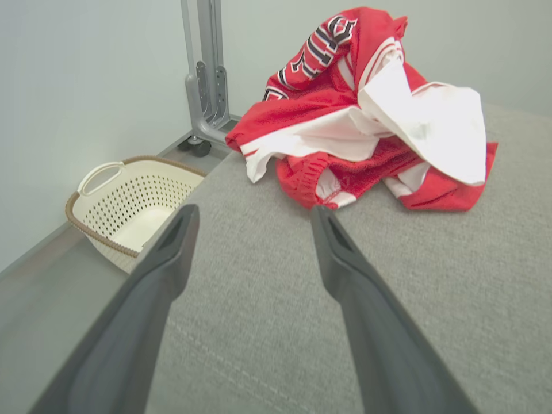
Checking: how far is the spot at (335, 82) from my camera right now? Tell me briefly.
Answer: In camera coordinates, the spot at (335, 82) has a depth of 28.6 centimetres.
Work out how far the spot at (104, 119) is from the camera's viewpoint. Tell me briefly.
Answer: The camera is separated from the spot at (104, 119) by 56.2 centimetres.
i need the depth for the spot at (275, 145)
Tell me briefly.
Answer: Relative to the camera, the spot at (275, 145) sits at a depth of 25.5 centimetres.
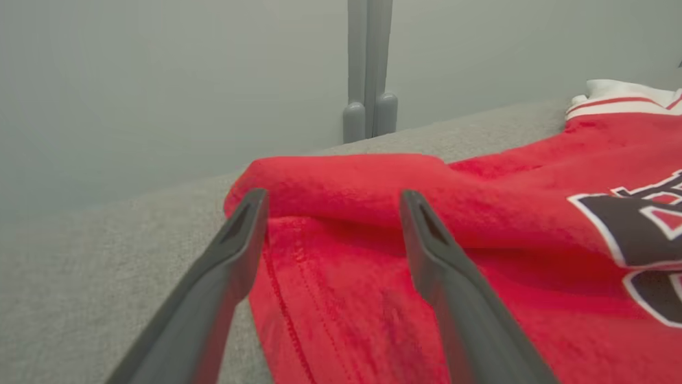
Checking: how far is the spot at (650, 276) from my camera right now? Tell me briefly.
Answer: In camera coordinates, the spot at (650, 276) has a depth of 14.7 centimetres.
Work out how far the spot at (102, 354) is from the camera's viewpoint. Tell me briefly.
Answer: The camera is separated from the spot at (102, 354) by 13.3 centimetres.
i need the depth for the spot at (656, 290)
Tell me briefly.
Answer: Relative to the camera, the spot at (656, 290) sits at a depth of 14.3 centimetres.
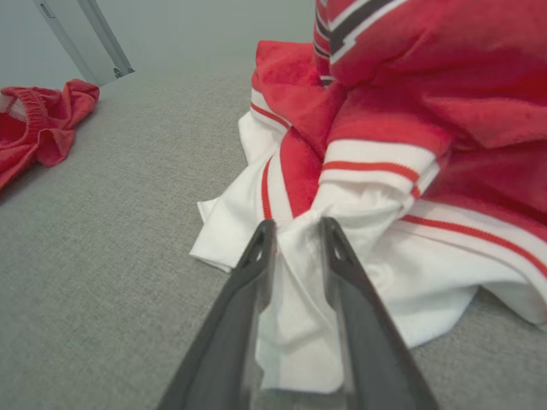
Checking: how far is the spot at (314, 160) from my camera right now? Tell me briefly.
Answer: In camera coordinates, the spot at (314, 160) has a depth of 12.1 centimetres.
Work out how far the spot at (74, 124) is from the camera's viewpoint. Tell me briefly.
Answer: The camera is separated from the spot at (74, 124) by 31.9 centimetres.
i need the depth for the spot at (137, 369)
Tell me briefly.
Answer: Relative to the camera, the spot at (137, 369) sits at a depth of 12.5 centimetres.
